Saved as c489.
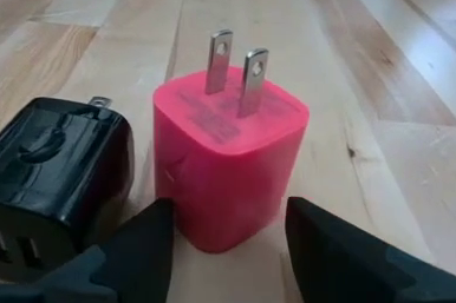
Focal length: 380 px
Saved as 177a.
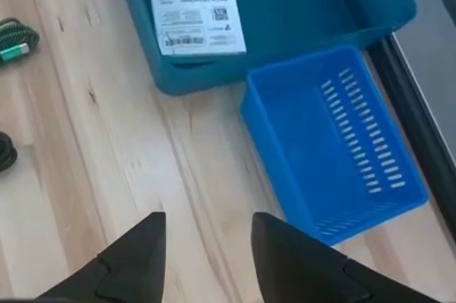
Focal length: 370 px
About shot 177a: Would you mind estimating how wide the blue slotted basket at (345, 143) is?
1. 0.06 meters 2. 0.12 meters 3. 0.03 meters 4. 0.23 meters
2
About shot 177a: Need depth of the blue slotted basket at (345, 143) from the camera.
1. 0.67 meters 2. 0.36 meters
2
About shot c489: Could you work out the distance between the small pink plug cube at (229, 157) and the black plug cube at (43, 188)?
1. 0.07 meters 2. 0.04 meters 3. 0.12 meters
2
